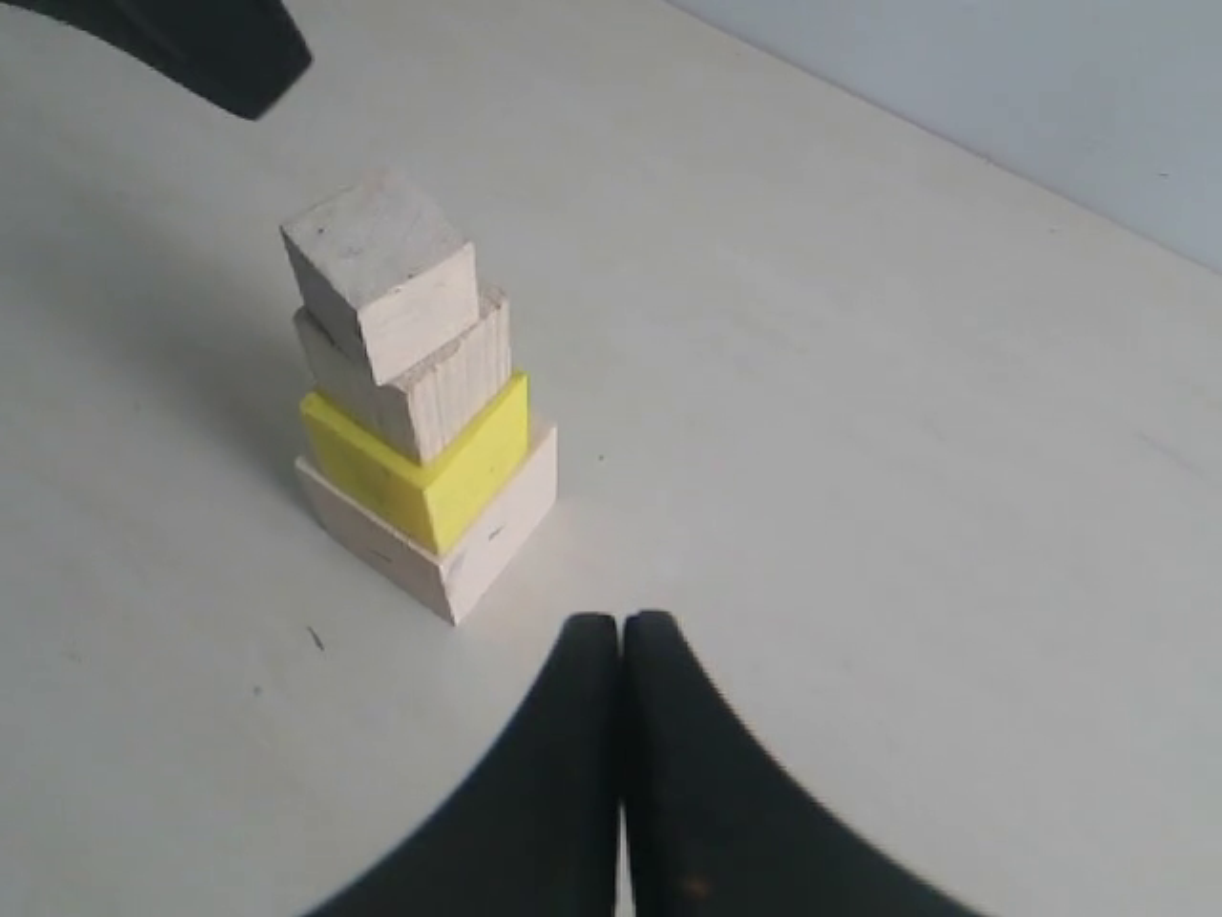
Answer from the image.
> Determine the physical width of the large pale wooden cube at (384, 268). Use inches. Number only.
2.0
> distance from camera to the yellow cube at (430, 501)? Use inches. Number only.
13.3
